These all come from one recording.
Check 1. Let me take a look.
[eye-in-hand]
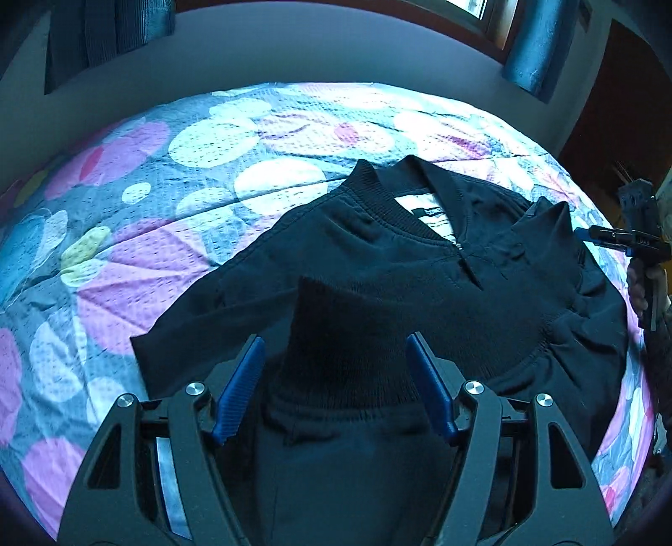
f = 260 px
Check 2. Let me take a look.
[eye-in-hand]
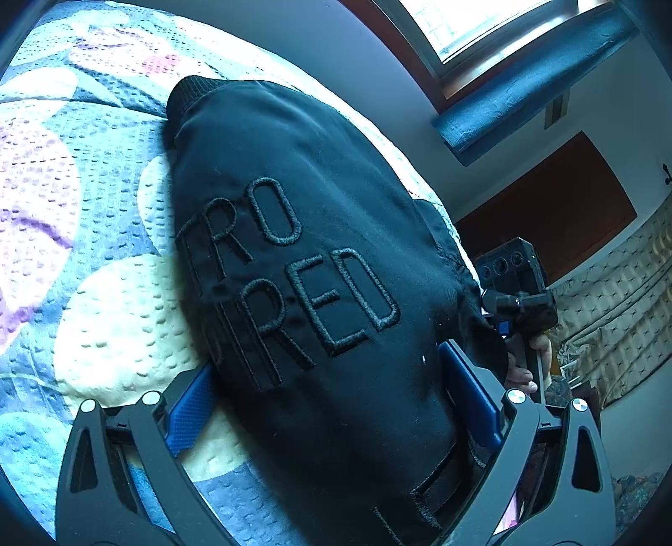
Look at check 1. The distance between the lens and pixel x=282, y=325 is 5.7 inches.
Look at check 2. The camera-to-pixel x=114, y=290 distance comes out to 3.0 inches.
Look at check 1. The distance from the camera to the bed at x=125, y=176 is 8.2 inches.
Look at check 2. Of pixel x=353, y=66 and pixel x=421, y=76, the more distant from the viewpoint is pixel x=421, y=76.
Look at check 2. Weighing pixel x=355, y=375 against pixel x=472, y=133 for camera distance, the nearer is pixel x=355, y=375.
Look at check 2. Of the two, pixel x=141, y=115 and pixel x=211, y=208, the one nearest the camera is pixel x=211, y=208.
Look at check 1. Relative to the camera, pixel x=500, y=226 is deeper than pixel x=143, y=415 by 7.3 inches.
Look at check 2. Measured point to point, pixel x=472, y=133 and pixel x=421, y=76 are 12.9 inches apart.
